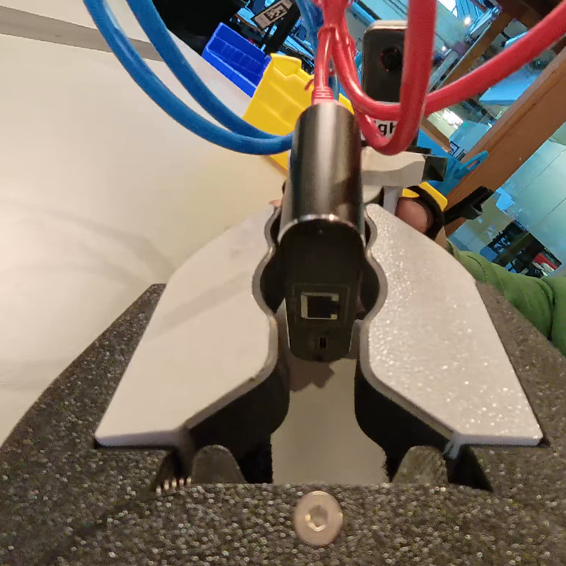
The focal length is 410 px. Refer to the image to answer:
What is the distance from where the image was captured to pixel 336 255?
103 mm

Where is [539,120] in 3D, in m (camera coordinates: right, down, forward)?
(1.069, -0.676, 1.516)

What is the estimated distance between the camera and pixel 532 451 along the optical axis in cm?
6.0

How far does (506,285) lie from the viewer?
38.6 cm

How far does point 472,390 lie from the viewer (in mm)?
69

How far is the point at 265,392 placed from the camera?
0.241ft

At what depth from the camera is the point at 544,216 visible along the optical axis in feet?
11.672

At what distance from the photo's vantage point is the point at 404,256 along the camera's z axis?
0.099 metres

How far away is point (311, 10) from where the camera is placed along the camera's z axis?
13.8cm

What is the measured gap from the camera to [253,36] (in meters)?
3.637

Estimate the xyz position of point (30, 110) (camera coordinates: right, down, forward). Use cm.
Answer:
(-16.4, -11.7, 27.5)

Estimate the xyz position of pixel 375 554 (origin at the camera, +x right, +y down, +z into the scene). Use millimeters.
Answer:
(11, 31, 49)
